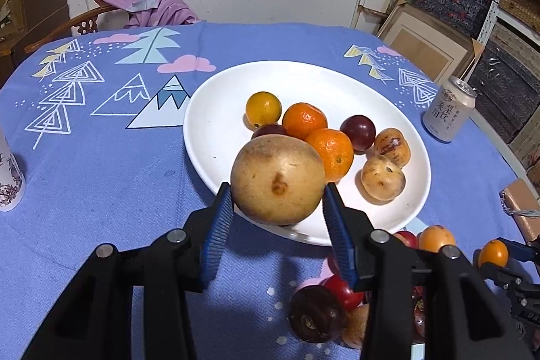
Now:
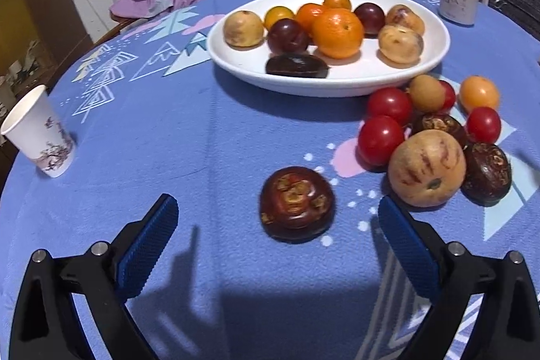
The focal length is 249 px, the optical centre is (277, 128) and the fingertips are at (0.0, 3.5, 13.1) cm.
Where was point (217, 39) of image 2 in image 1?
[194, 118]
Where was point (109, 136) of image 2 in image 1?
[63, 190]
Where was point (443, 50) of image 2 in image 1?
[422, 200]
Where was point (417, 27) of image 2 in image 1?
[403, 160]
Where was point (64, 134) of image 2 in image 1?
[14, 170]
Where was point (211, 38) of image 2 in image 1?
[188, 114]
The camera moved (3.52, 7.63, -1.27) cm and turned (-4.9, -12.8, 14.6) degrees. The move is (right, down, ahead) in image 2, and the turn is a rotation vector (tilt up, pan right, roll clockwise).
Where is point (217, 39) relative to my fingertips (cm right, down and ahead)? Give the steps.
Same point in image 1: (194, 118)
Lens distortion: too large to triangulate
Estimated depth ≈ 24.8 cm
Right of the camera ≈ -6.4 cm
Down from the camera ≈ -9.5 cm
Offset = (right, down, depth) - fingertips = (-6.4, -9.5, 24.8) - (0.0, 3.5, 13.1) = (-6.4, -13.0, 11.7) cm
Between the fingers? no
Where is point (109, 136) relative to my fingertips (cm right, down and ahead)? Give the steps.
Same point in image 1: (63, 190)
Lens distortion: too large to triangulate
Estimated depth ≈ 21.6 cm
Right of the camera ≈ -17.4 cm
Down from the camera ≈ 0.8 cm
Offset = (right, down, depth) - fingertips = (-17.4, 0.8, 21.6) - (0.0, 3.5, 13.1) = (-17.4, -2.7, 8.5) cm
Between the fingers? no
